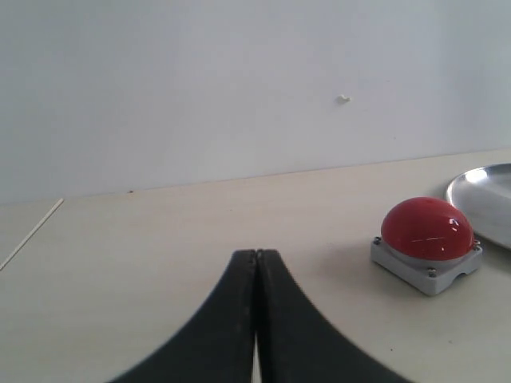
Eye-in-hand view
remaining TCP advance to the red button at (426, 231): 25.3 centimetres.
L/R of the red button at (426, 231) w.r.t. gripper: Right.
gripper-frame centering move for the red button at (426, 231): Right by 17.2 centimetres and down by 12.3 centimetres.
